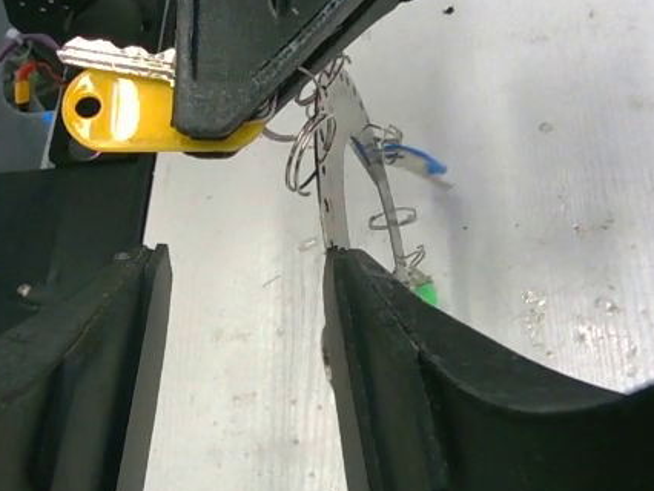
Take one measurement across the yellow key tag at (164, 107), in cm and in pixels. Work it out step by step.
Actual span ≈ 1.6 cm
Opposite edges: (157, 151), (168, 83)
Span in pixels = √((168 - 157)² + (151 - 83)²) = 69 px
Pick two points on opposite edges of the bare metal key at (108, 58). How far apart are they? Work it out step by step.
Actual span ≈ 2.7 cm
Opposite edges: (59, 52), (174, 67)
Span in pixels = √((174 - 59)² + (67 - 52)²) = 116 px
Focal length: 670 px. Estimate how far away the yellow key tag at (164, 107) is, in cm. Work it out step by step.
Distance from the camera = focal length × actual span / span in pixels = 670 × 1.6 / 69 = 15.5 cm
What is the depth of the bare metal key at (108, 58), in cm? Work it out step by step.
Distance from the camera = focal length × actual span / span in pixels = 670 × 2.7 / 116 = 15.6 cm
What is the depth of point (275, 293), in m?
0.376
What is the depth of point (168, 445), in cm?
36.1
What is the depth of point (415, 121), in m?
0.389
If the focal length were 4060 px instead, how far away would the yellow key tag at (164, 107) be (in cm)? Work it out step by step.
Distance from the camera = focal length × actual span / span in pixels = 4060 × 1.6 / 69 = 94.1 cm
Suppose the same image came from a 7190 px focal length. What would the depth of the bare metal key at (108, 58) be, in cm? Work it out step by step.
Distance from the camera = focal length × actual span / span in pixels = 7190 × 2.7 / 116 = 167.4 cm
